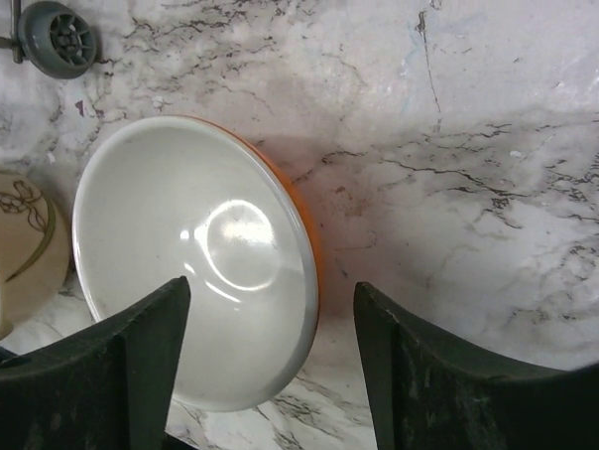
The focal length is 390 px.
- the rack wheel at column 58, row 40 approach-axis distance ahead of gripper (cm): 11.9
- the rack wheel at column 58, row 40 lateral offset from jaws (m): left: 0.106
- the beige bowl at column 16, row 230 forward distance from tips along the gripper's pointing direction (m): 0.057
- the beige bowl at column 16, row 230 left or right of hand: left
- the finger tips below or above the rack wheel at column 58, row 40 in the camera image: below
